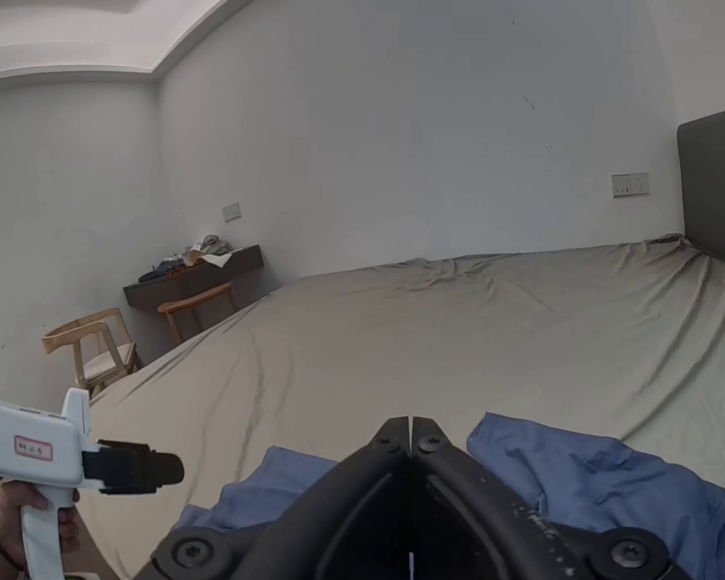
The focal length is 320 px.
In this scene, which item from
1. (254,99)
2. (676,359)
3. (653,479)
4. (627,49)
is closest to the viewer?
(653,479)

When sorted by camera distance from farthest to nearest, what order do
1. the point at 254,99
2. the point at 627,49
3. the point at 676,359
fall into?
the point at 254,99, the point at 627,49, the point at 676,359

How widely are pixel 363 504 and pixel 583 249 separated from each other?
53.59 inches

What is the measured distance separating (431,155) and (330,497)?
56.21 inches

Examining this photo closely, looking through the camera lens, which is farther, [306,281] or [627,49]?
[306,281]

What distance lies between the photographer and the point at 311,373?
0.699 meters

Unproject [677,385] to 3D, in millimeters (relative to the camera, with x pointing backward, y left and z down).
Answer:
(-299, -472, 156)

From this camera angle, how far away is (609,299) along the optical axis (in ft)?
2.059

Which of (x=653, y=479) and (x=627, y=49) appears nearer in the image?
(x=653, y=479)

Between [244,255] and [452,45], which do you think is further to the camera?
[244,255]

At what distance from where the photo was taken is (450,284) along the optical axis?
3.507 ft

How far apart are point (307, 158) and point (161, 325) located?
161.3cm

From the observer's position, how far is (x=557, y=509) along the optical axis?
234 mm

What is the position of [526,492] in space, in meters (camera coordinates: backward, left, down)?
(-0.275, -0.174, 0.233)

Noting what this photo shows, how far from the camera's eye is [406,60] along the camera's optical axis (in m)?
1.189

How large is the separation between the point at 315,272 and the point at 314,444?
1398mm

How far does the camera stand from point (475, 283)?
3.304ft

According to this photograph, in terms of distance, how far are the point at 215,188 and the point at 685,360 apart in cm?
241.4

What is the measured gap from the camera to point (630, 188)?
93.0 cm

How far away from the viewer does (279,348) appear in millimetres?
892

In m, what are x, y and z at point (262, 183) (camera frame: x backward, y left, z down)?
(-1.775, 0.612, -0.622)

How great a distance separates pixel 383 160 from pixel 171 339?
197.0cm

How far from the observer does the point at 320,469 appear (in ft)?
1.331
